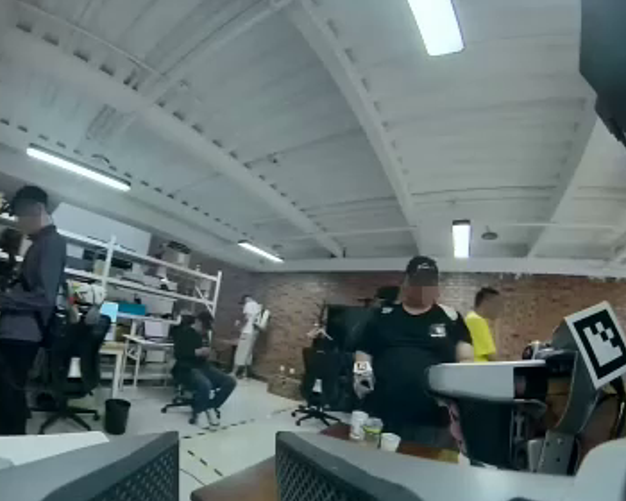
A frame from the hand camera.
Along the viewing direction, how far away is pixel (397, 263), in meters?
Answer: 4.789 meters
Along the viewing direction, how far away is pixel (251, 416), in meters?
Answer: 3.023 meters
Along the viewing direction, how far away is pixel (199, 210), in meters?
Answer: 4.223 meters
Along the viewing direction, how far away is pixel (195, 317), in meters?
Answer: 2.866 meters
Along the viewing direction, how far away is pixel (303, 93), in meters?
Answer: 2.088 meters
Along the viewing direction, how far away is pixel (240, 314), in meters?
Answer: 5.573 meters
